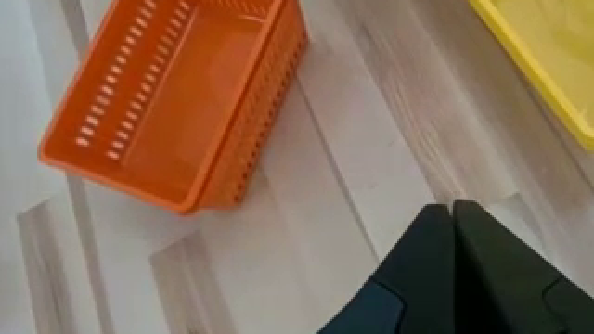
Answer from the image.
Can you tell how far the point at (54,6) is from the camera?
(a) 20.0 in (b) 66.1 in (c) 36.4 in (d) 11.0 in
a
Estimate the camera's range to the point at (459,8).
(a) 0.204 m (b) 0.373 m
b
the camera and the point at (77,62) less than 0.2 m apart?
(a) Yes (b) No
b
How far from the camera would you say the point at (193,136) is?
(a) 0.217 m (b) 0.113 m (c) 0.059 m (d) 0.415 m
d
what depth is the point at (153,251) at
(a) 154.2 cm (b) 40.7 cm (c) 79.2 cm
b
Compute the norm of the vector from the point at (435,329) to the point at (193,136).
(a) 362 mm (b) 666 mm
a
